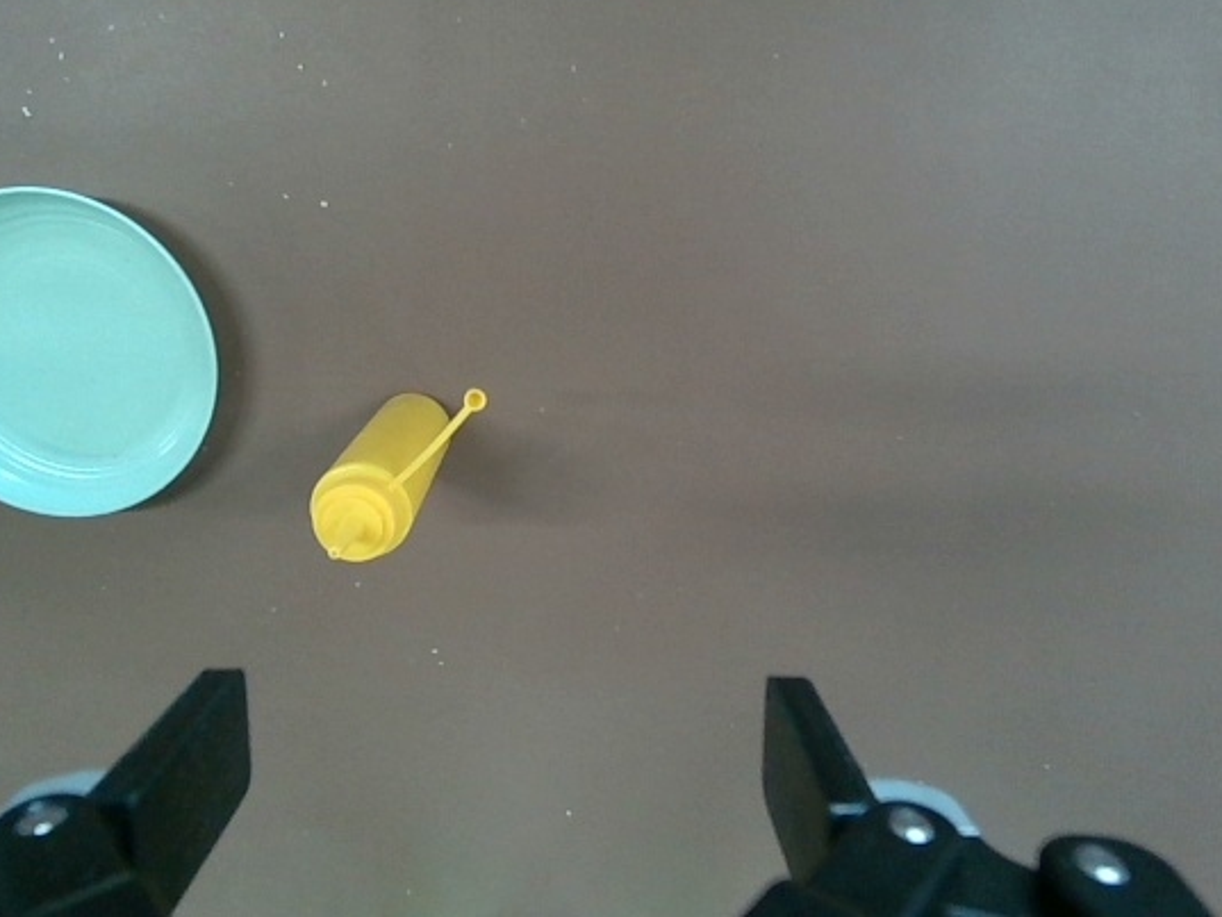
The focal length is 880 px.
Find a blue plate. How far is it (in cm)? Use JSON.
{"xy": [48, 337], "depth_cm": 53.3}
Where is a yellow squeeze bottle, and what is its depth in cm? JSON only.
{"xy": [367, 501], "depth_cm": 39.5}
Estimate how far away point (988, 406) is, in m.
0.53
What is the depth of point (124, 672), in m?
0.59
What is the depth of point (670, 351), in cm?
52.9
